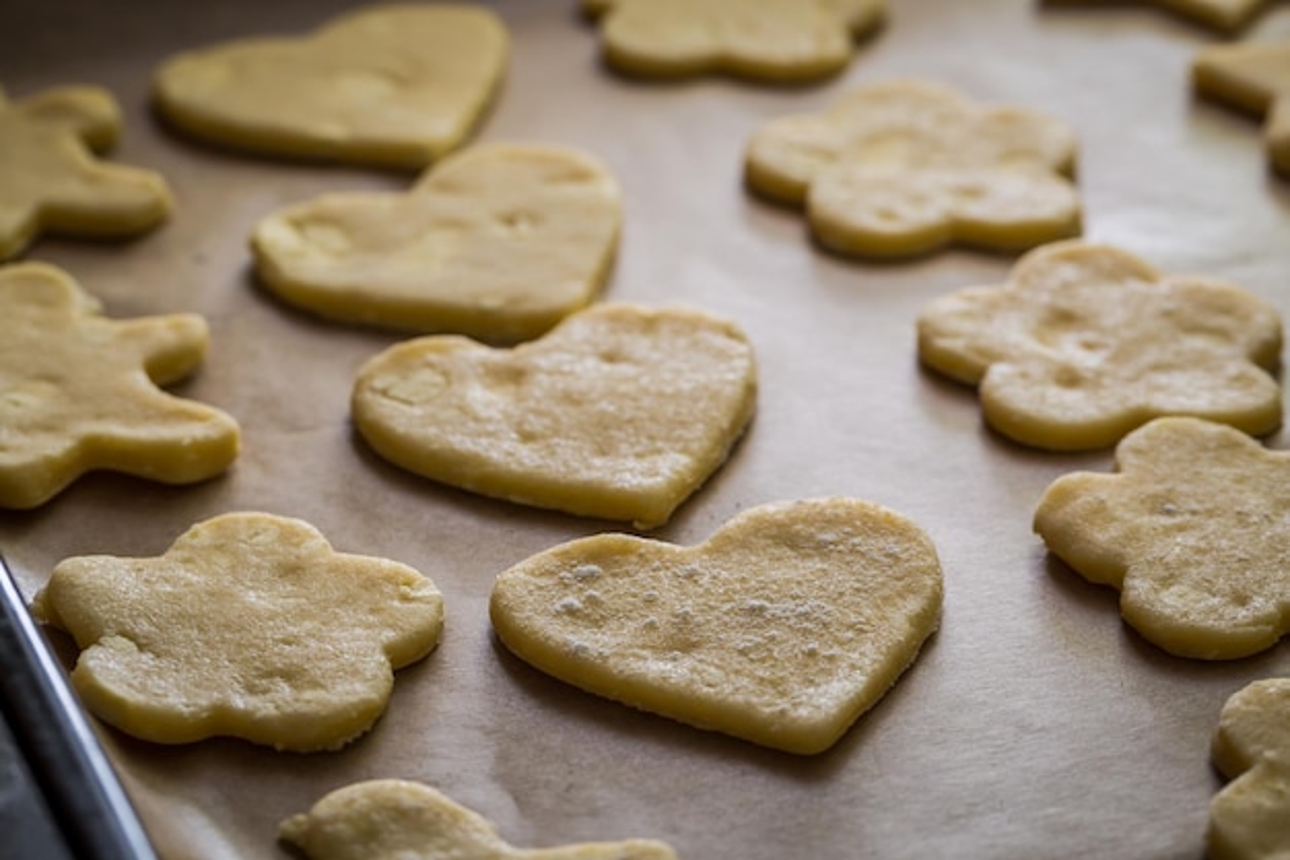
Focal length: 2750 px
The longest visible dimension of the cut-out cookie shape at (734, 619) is 6.2 centimetres.
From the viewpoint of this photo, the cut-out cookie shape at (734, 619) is 38.1 centimetres away.
